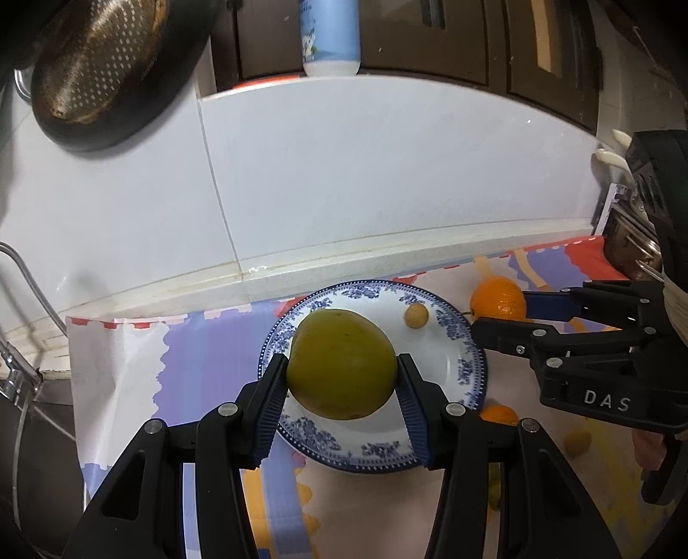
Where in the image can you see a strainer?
(99,60)

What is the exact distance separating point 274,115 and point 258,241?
0.139 meters

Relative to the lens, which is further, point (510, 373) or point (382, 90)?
point (510, 373)

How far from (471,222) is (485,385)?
0.226 meters

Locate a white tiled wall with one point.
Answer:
(386, 172)

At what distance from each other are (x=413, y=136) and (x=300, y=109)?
0.120 metres

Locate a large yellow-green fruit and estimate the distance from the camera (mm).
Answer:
[342, 364], 88 mm

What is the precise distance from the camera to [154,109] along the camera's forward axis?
0.148m

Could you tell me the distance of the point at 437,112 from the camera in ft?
0.728

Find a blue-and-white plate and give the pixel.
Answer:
(467, 369)

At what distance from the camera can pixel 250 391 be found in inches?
3.45

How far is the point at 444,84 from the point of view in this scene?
7.90 inches

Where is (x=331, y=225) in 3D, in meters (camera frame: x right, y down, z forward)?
(-0.011, -0.074, 0.289)

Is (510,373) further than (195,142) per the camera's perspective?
Yes

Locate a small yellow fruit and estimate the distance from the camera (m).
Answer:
(416, 314), 0.266 m

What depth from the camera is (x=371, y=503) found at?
5.91 inches

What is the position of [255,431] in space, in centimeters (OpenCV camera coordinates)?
(-2.5, 4.1, 6.8)

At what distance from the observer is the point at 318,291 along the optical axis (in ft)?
1.027

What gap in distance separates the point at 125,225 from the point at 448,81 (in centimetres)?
43.7

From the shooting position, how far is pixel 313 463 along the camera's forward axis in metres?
0.178

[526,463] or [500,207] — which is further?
[500,207]

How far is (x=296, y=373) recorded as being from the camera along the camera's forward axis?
0.092m
